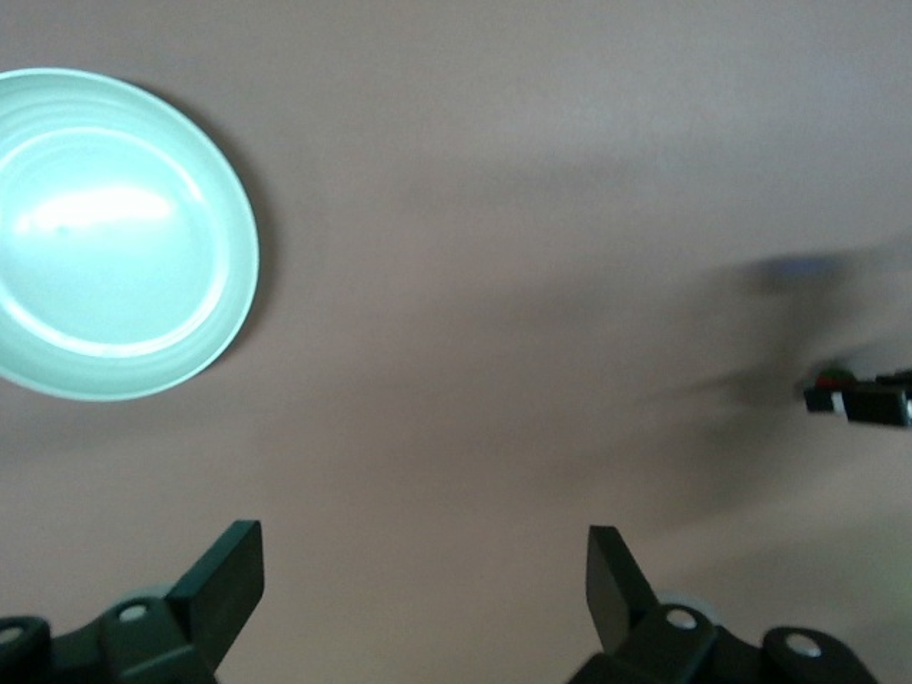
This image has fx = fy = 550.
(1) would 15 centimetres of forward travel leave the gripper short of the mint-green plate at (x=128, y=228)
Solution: yes
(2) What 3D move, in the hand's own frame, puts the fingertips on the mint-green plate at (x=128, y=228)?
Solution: 20.5 centimetres left, 12.2 centimetres up, 20.2 centimetres forward
